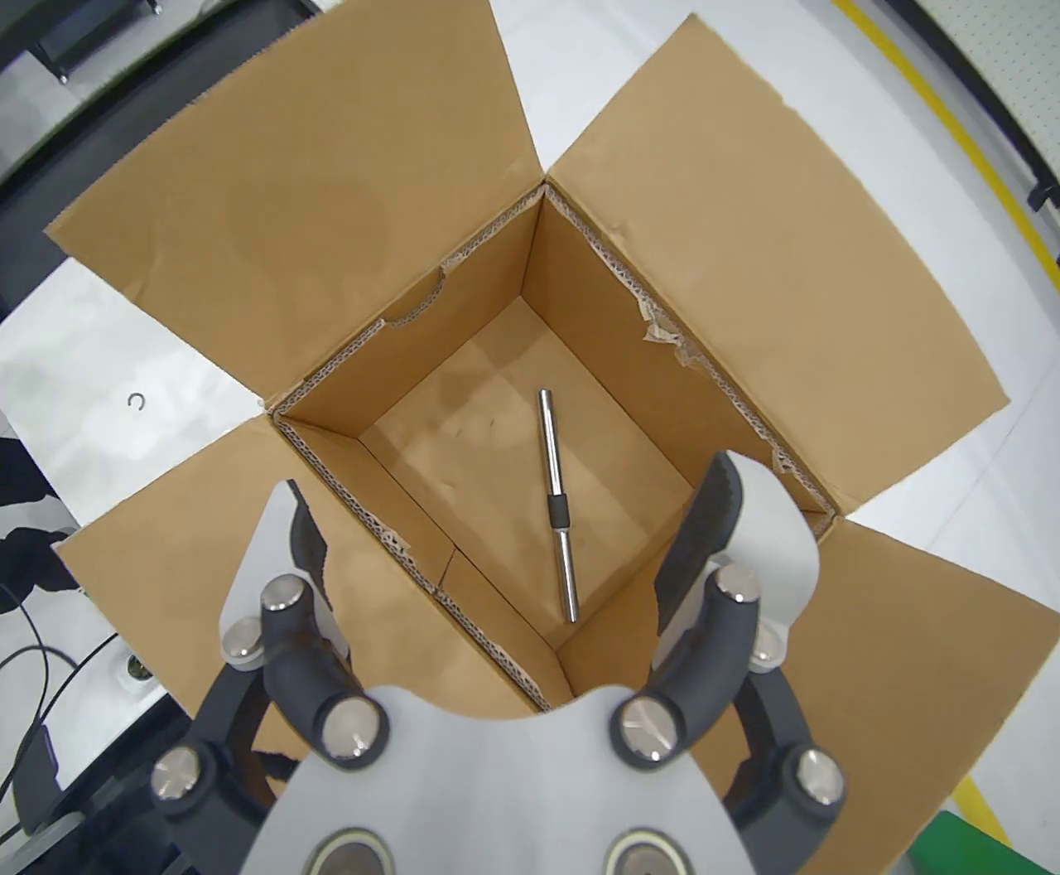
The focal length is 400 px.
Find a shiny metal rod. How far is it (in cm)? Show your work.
Position in the image: (557, 500)
Endpoints: (545, 388), (571, 622)
Span in the image = √((571 − 545)² + (622 − 388)²) = 235 px
Physical span ≈ 22.2 cm
Depth = focal length × physical span ÷ span in the image = 400 × 22.2 ÷ 235 = 37.8 cm
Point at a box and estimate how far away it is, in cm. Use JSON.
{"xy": [351, 226], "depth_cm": 20.4}
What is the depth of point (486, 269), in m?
0.287
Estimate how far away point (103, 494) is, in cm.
37.3
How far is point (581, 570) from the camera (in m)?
0.396
